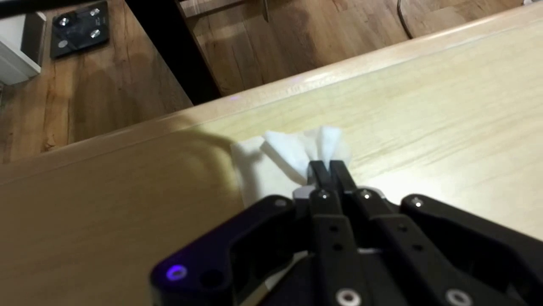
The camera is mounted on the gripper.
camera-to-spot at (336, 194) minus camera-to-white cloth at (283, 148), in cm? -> -4.7 cm
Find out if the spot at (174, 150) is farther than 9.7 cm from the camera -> yep
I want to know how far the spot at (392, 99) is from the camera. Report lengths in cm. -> 19.5 cm
